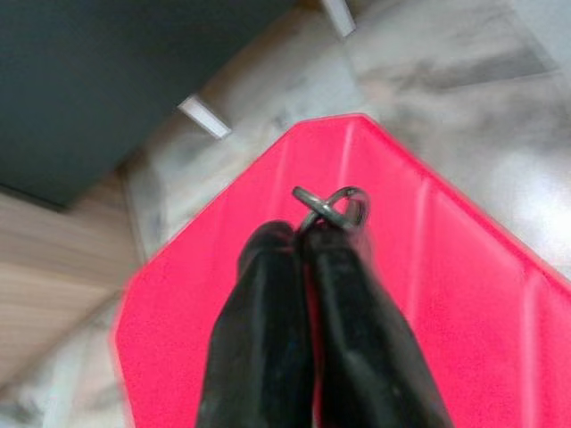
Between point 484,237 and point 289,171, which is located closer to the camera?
point 484,237

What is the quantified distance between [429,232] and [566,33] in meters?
0.694

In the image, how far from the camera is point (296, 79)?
3.045ft

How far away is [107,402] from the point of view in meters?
0.838

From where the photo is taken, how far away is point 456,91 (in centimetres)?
70.2

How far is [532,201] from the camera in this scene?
571 millimetres

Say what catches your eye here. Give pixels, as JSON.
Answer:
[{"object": "metal key ring", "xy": [332, 204]}]

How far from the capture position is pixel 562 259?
53.0 centimetres

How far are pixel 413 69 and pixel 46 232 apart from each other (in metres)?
0.861

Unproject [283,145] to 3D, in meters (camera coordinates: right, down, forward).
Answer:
(-0.001, -0.047, 0.267)

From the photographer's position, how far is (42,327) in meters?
0.855

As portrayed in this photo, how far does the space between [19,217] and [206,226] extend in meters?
0.677

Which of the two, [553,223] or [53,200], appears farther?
[53,200]

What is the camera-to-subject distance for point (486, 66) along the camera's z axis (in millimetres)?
688

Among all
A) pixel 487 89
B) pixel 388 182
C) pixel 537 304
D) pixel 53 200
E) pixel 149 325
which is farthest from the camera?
pixel 53 200

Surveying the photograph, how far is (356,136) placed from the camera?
245 mm

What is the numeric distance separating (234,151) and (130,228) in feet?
1.162

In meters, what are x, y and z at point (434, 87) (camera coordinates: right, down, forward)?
(0.306, -0.246, 0.730)
